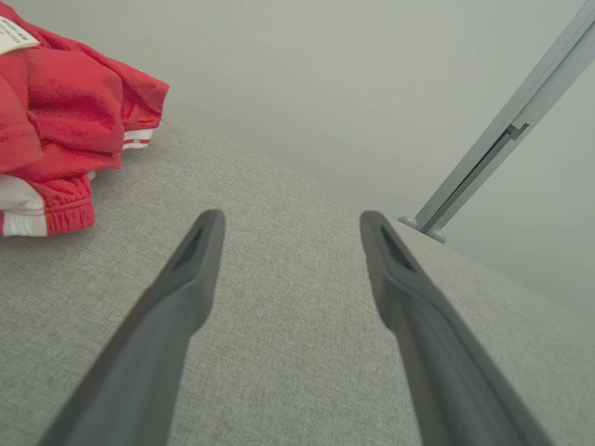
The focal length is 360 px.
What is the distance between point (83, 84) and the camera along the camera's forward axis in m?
0.22

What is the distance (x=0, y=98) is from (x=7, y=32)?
6.2 cm

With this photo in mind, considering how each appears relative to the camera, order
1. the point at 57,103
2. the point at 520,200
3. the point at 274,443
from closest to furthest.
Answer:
1. the point at 274,443
2. the point at 57,103
3. the point at 520,200

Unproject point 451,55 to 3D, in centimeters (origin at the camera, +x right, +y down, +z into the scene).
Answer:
(25.1, -27.4, 56.6)

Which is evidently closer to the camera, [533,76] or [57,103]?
[57,103]

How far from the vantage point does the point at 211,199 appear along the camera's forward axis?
12.32 inches

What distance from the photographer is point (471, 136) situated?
63.1 centimetres

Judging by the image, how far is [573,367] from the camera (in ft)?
1.16

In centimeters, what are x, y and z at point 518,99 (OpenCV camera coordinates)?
(37.2, -20.8, 58.4)

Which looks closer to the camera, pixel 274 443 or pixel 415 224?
pixel 274 443

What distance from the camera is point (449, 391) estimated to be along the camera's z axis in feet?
0.20

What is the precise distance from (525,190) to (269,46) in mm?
545

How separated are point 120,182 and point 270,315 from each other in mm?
156

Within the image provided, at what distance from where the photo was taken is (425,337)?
71 mm

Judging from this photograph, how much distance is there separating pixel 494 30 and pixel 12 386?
0.68 m

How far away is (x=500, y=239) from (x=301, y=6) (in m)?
0.59

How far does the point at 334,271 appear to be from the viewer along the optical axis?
1.007ft

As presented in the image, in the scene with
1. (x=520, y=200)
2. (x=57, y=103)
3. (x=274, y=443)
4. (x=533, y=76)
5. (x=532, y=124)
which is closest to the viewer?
(x=274, y=443)

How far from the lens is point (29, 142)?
16.3 centimetres

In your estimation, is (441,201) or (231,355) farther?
(441,201)

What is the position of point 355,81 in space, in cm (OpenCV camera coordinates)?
(10.1, -24.8, 62.0)

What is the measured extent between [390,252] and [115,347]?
6.3 centimetres

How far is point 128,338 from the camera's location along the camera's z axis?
0.07m
